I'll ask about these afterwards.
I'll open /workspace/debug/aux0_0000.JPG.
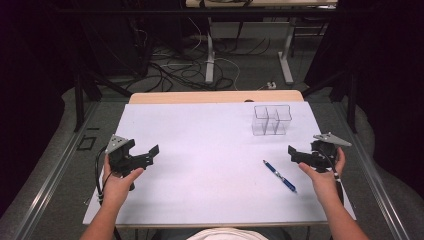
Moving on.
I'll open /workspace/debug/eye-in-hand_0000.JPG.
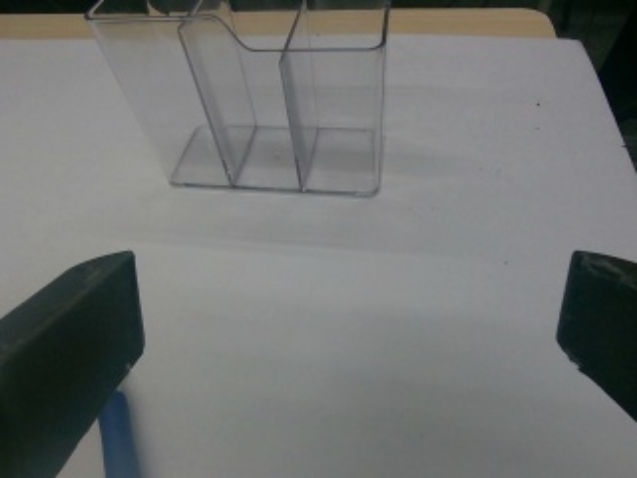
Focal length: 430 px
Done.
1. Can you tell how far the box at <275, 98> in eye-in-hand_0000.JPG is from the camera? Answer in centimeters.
21.4 cm
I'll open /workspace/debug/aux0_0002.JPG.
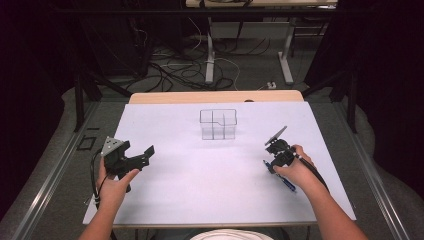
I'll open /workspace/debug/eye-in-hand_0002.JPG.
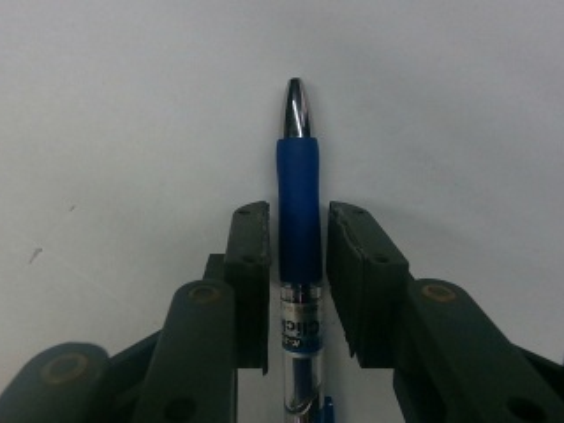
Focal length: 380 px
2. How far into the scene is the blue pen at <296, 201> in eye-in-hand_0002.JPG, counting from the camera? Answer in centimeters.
9.6 cm
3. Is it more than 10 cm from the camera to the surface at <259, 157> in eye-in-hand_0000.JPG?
Yes
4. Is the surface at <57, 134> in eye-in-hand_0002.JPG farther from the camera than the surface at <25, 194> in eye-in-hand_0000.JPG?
No
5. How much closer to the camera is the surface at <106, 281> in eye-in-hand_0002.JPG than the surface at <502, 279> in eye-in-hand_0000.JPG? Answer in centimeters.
8.5 cm
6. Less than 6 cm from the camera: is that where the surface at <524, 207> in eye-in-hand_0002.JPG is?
No
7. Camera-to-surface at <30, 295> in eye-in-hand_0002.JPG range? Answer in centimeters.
12.4 cm
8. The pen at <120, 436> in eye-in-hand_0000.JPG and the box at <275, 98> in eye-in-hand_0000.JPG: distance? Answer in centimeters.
16.5 cm
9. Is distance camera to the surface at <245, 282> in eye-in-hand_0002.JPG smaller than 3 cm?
No
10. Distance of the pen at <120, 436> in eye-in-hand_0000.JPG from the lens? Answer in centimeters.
16.9 cm
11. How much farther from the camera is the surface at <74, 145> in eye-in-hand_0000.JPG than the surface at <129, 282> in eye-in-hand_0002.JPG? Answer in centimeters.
17.4 cm
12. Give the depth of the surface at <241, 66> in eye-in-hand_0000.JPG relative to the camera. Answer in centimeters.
19.8 cm
